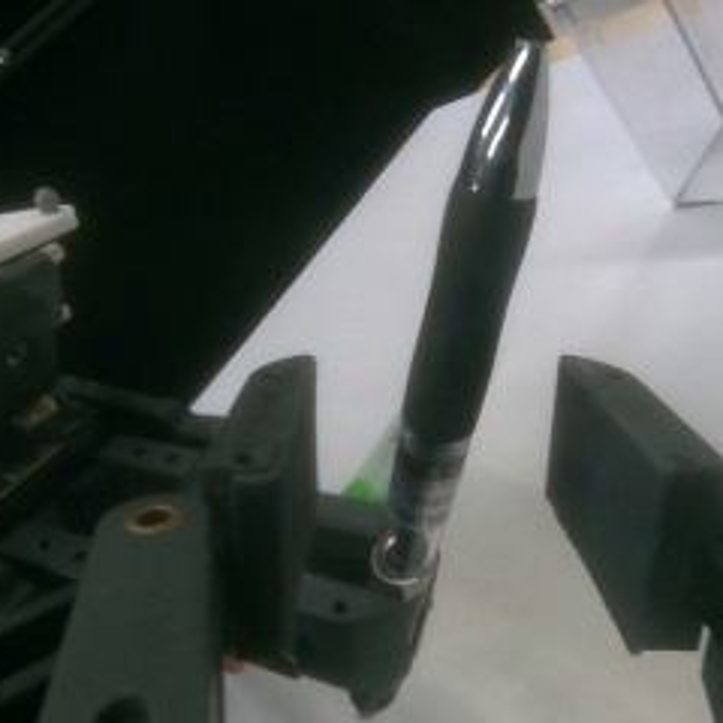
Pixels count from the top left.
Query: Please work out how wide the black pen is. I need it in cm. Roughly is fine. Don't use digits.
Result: One centimetre
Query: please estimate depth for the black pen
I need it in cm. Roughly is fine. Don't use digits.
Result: Eight centimetres
